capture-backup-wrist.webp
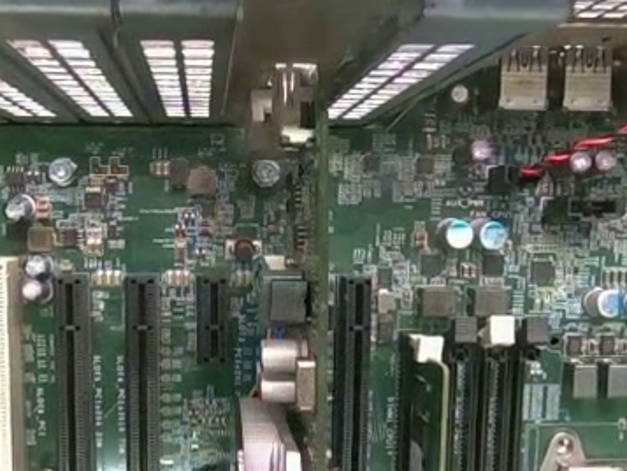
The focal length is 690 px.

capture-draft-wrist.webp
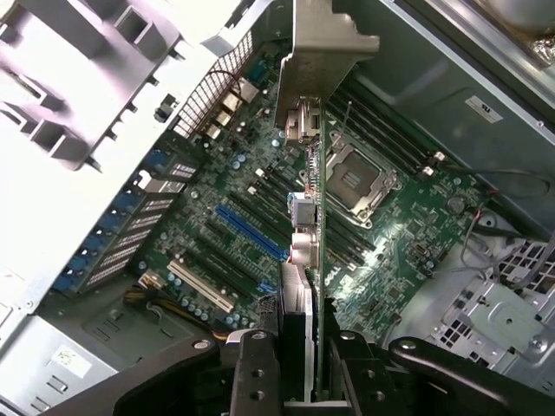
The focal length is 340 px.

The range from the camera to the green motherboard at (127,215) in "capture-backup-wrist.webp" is 20 centimetres.
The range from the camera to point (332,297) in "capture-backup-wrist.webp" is 20 centimetres.
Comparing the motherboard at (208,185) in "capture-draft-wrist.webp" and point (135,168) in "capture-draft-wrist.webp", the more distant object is the motherboard at (208,185) in "capture-draft-wrist.webp".
